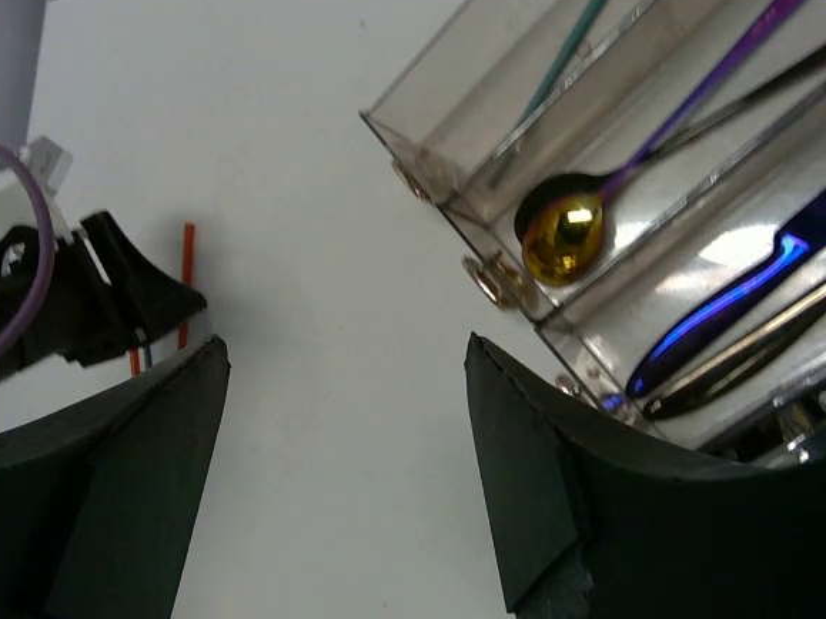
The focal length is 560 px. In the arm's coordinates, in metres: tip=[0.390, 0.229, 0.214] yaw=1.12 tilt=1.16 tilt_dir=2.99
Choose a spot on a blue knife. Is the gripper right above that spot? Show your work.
Blue knife: at (799, 240)
Where the gripper would land: (558, 368)
Error right in the picture: about 0.113 m
Error up in the picture: about 0.057 m
Picture right, in the arm's axes = (cos(yaw), sin(yaw)) = (cos(1.12), sin(1.12)) = (0.436, 0.900)
Picture up, in the arm's axes = (-sin(yaw), cos(yaw)) = (-0.900, 0.436)
Move = error right * picture right + error up * picture up = 0.113 * (0.436, 0.900) + 0.057 * (-0.900, 0.436) = (-0.002, 0.127) m
Target = tip + move = (0.390, 0.229) + (-0.002, 0.127) = (0.388, 0.356) m
Distance to move = sqrt((-0.002)^2 + 0.127^2) = 0.127 m
Lined up (within 0.02 m)? 0.127 >= 0.02, so no
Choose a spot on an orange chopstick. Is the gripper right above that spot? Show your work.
Orange chopstick: at (190, 227)
Where the gripper would land: (558, 368)
Error right in the picture: about -0.312 m
Error up in the picture: about 0.128 m
Picture right, in the arm's axes = (cos(yaw), sin(yaw)) = (cos(1.12), sin(1.12)) = (0.436, 0.900)
Picture up, in the arm's axes = (-sin(yaw), cos(yaw)) = (-0.900, 0.436)
Move = error right * picture right + error up * picture up = -0.312 * (0.436, 0.900) + 0.128 * (-0.900, 0.436) = (-0.251, -0.225) m
Target = tip + move = (0.390, 0.229) + (-0.251, -0.225) = (0.139, 0.004) m
Distance to move = sqrt((-0.251)^2 + (-0.225)^2) = 0.337 m
Lined up (within 0.02 m)? 0.337 >= 0.02, so no
